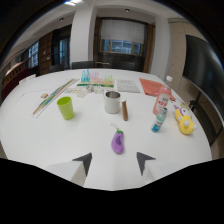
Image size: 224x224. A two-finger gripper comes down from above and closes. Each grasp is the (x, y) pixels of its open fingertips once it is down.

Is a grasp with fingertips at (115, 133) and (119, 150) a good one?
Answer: No

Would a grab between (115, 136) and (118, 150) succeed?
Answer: No

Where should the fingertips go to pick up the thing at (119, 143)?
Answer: [[108, 142], [125, 143]]

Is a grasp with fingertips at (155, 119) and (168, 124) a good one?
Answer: No

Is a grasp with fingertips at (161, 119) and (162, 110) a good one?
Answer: Yes

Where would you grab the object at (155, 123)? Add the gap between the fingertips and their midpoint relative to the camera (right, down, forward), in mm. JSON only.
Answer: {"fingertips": [[154, 113], [169, 115]], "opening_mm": 71, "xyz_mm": [194, 9, 300]}

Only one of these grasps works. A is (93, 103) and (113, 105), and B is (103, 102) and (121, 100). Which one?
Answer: B

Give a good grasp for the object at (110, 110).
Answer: [[102, 99], [121, 100]]

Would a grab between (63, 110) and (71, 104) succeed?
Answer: No

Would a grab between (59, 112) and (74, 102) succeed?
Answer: Yes

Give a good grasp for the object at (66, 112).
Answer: [[56, 109], [74, 102]]

